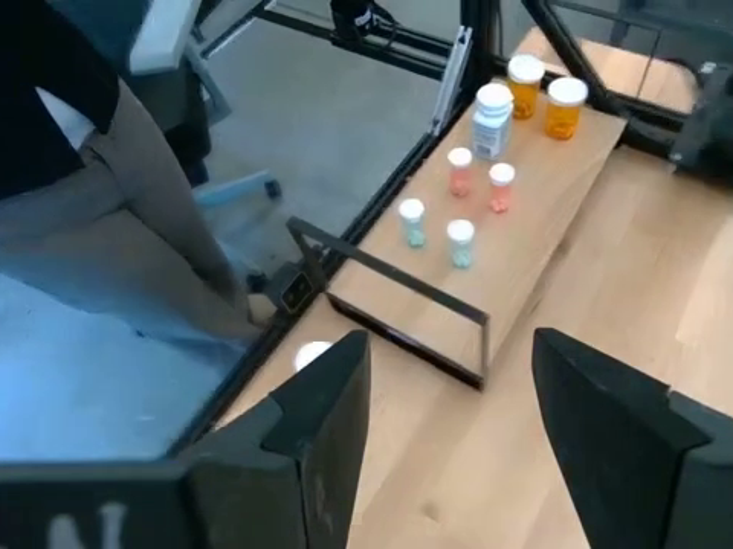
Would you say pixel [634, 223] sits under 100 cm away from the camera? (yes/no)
Yes
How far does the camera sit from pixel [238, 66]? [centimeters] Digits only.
223.9
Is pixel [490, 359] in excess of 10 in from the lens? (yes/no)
Yes
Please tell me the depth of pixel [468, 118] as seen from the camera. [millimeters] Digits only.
666
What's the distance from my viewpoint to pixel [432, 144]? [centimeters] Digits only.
71.8
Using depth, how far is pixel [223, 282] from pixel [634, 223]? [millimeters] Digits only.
967
